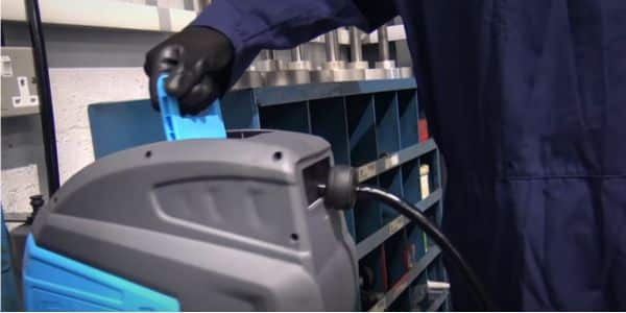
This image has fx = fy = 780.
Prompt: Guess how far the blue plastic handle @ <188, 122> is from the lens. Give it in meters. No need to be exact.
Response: about 0.89 m

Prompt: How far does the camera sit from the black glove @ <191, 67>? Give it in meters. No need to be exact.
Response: about 0.91 m

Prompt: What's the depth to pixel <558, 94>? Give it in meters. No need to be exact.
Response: about 0.91 m

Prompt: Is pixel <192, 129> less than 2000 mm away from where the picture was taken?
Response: yep

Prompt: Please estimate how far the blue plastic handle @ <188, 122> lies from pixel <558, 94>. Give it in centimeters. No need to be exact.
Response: about 43 cm

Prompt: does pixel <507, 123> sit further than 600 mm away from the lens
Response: yep

